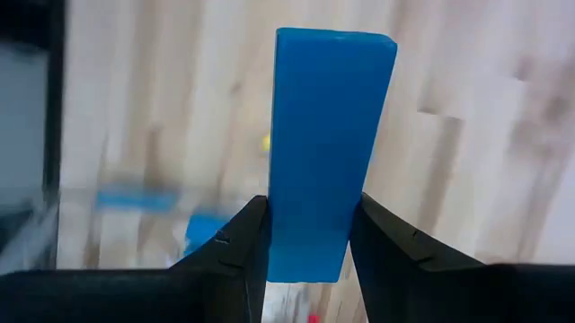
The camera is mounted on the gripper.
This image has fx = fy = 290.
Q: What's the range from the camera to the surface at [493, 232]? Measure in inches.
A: approx. 11.3 in
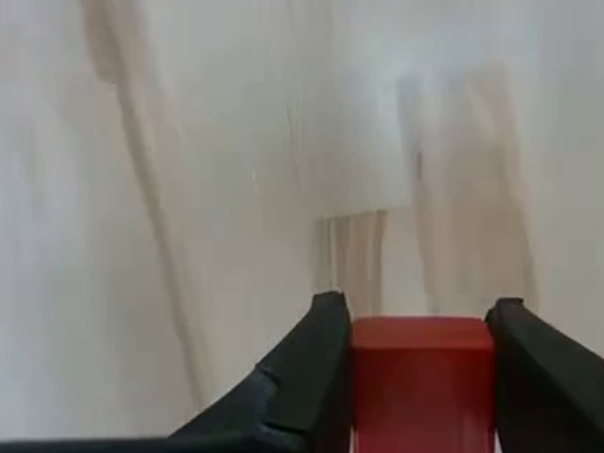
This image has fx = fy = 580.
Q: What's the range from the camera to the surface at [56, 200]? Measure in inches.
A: approx. 9.3 in
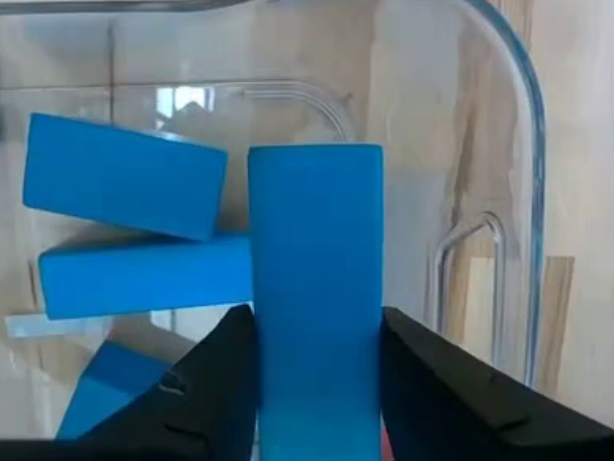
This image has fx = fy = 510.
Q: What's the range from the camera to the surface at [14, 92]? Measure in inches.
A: approx. 7.1 in
